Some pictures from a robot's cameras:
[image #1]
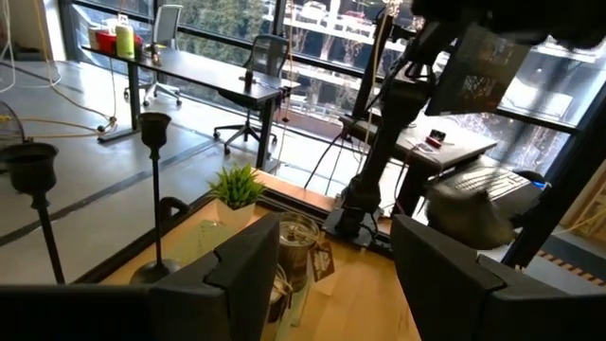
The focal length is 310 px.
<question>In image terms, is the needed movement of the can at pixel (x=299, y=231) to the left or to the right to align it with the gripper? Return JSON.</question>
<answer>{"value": "right"}</answer>
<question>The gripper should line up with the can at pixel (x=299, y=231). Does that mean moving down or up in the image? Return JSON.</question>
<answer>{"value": "down"}</answer>
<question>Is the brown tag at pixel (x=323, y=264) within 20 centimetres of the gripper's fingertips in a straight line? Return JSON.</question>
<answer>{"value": false}</answer>
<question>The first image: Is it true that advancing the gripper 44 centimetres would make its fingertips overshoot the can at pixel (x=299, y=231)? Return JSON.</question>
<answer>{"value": true}</answer>
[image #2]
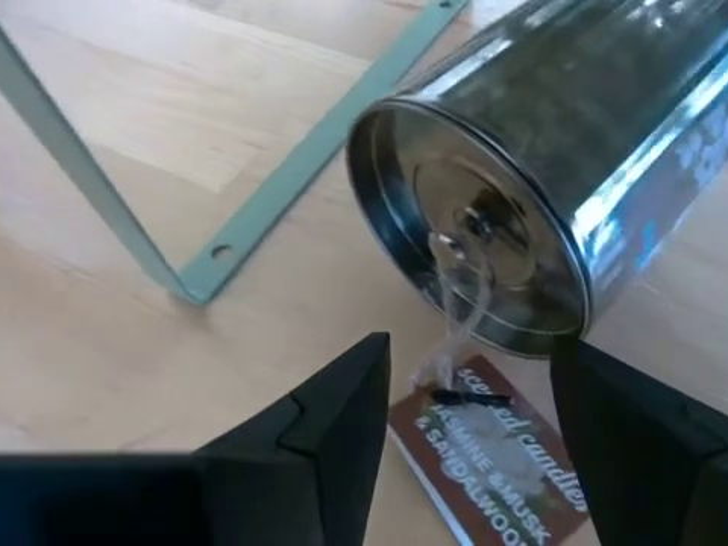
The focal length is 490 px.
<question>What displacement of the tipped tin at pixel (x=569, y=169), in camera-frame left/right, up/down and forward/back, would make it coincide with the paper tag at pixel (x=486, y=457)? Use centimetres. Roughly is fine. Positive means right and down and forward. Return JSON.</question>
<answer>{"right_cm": -1, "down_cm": 7, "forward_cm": 3}</answer>
